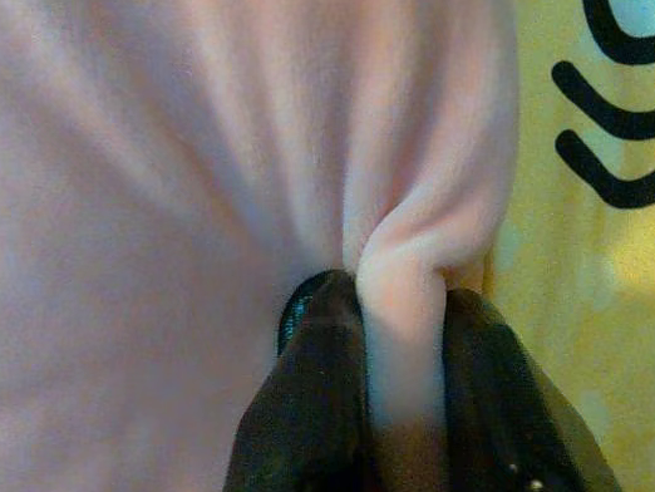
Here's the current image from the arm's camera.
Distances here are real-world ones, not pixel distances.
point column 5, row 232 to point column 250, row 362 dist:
0.046m
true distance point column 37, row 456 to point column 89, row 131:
0.050m
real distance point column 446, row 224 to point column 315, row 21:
0.038m
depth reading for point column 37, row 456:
0.077m
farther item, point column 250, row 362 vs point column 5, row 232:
point column 250, row 362
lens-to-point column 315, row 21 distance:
0.078m
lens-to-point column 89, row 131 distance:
0.080m
